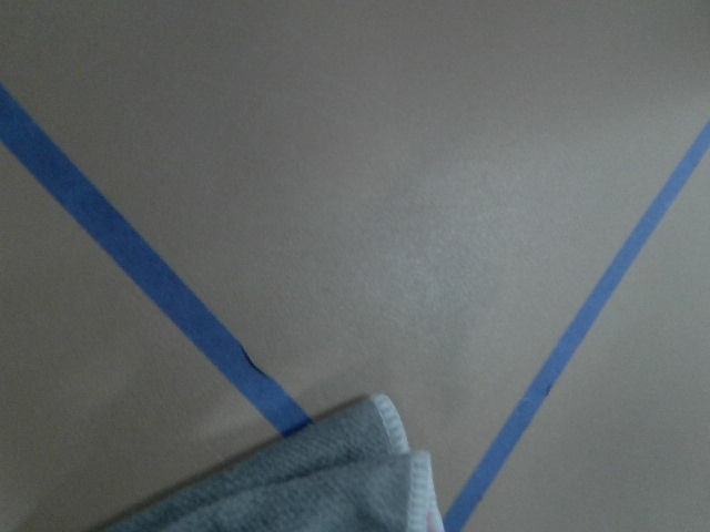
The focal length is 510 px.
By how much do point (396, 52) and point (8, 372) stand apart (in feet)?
0.544

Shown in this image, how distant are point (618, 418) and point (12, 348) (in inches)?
9.44

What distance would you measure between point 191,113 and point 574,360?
0.184 metres

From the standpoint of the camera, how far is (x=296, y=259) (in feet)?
0.569

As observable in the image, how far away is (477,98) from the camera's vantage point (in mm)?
212

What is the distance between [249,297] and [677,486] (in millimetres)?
232

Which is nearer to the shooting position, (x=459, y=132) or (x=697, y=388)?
(x=459, y=132)

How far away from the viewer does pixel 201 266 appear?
0.160 m

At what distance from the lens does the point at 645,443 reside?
24.3 cm

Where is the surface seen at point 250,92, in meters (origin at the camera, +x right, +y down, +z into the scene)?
(-0.035, -0.058, 0.170)

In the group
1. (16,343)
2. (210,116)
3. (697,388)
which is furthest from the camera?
(697,388)

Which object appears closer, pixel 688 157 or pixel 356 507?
pixel 356 507

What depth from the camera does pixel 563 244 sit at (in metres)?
0.227

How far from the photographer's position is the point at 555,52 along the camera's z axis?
0.233m

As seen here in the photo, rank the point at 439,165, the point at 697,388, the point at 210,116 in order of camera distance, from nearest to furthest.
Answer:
the point at 210,116 → the point at 439,165 → the point at 697,388

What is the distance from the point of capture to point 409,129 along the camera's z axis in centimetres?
19.6

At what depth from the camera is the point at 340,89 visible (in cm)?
18.5

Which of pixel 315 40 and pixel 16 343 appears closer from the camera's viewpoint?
pixel 16 343

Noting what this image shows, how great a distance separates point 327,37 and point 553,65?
0.110 meters

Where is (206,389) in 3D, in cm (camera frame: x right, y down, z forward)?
(-4.6, 3.8, 16.0)

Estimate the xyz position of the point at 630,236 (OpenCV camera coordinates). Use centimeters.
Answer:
(13.2, -1.5, 24.7)

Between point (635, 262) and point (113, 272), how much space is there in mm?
227

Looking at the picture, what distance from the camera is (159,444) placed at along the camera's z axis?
0.503 feet
